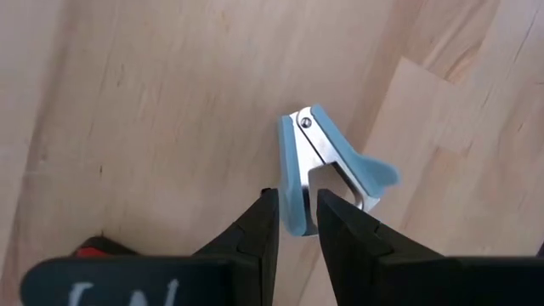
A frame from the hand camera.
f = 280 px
Which would the camera see as farther away: the staple remover seen at column 344, row 150 or point column 297, row 257? Answer: point column 297, row 257
Compute the depth of point column 183, row 15 in camera coordinates. In m, please. Answer: 0.104
Determine whether point column 415, row 217 is positioned at a distance of less than 0.3 m from the camera. Write 1 for yes and 0 for no. Answer: 1
Next: point column 157, row 95 or point column 437, row 218, which is closer to the camera? Answer: point column 157, row 95
Distance of point column 208, row 100 from the lens in m? Answer: 0.115
